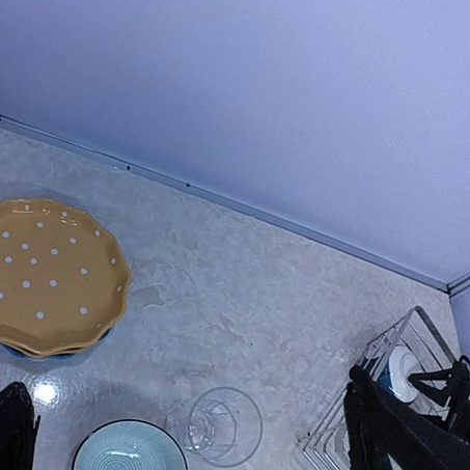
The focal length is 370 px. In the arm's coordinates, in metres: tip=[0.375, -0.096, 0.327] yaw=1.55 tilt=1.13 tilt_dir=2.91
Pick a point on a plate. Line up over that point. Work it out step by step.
Plate: at (43, 273)
Spot straight below the gripper: (67, 434)
Gap right in the image ≈ -0.050 m
Gap up in the image ≈ 0.164 m
Image right, in the arm's axes = (cos(yaw), sin(yaw)) = (cos(1.55), sin(1.55)) = (0.021, 1.000)
Image up, in the arm's axes = (-sin(yaw), cos(yaw)) = (-1.000, 0.021)
Move = gap right × image right + gap up × image up = -0.050 × (0.021, 1.000) + 0.164 × (-1.000, 0.021) = (-0.165, -0.047) m
Goal = tip + move = (0.375, -0.096) + (-0.165, -0.047) = (0.210, -0.143) m
Length of the move = √((-0.165)² + (-0.047)²) = 0.172 m
Lined up already (within 0.02 m)? 0.172 ≥ 0.02, so no
